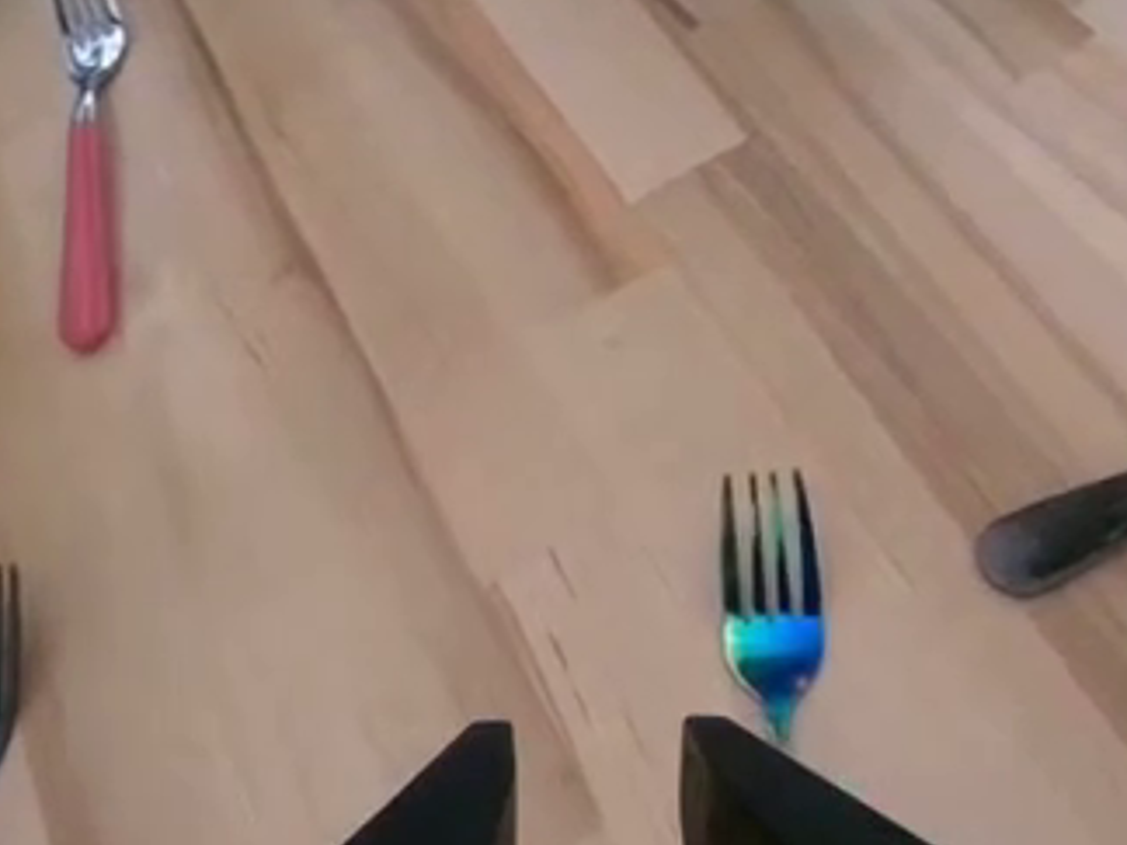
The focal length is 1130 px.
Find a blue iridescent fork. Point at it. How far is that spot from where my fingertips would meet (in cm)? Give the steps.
Where the fingertips would meet: pixel (613, 759), depth: about 10.9 cm
Blue iridescent fork: pixel (770, 561), depth: about 28.2 cm
Forward = object depth - fingertip depth = 28.2 - 10.9 = 17.3 cm
Right of the fingertips: about 5.6 cm
Down from the fingertips: about -2.0 cm
Distance = sqrt(forward^2 + right^2 + down^2) = sqrt(17.3^2 + 5.6^2 + (-2.0)^2) = 18.3 cm
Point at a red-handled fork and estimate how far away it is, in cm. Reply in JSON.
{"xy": [88, 19], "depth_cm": 44.8}
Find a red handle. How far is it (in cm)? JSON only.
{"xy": [88, 199], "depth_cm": 40.3}
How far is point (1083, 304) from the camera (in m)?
0.292
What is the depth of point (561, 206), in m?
0.352
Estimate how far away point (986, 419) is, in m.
0.286
